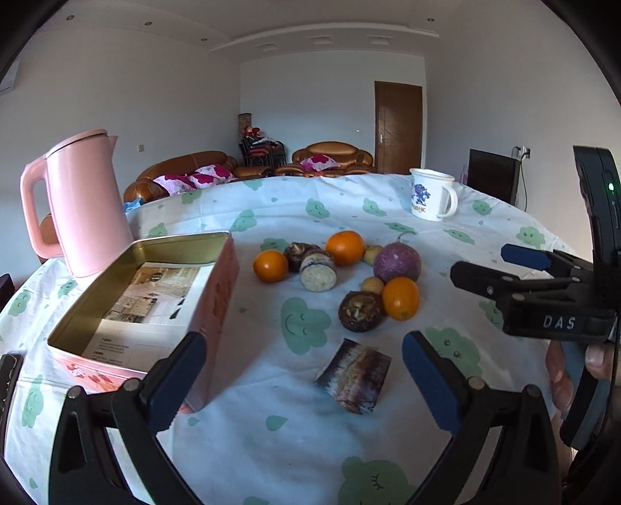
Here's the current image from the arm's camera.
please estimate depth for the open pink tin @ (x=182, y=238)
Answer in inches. 11
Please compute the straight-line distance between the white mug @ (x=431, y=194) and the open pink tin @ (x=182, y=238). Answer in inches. 17
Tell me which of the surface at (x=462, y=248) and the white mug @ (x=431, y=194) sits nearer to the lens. surface at (x=462, y=248)
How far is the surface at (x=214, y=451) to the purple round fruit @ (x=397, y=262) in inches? 8
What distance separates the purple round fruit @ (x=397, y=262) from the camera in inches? 8
